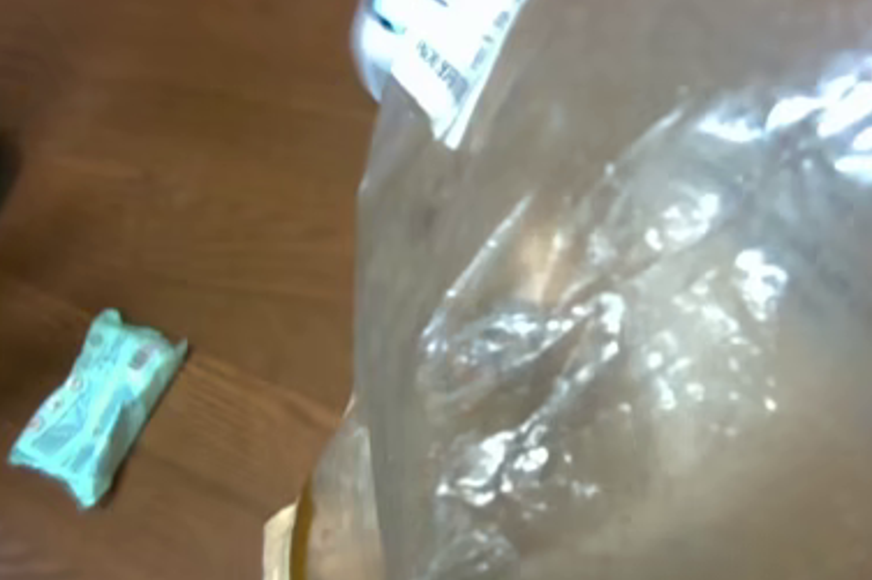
1. Need depth of the green packet @ column 75, row 444 from the camera. Use inches. Number only.
19.6
2. What does the green packet @ column 75, row 444 measure lengthwise, in inches? Number only.
4.5
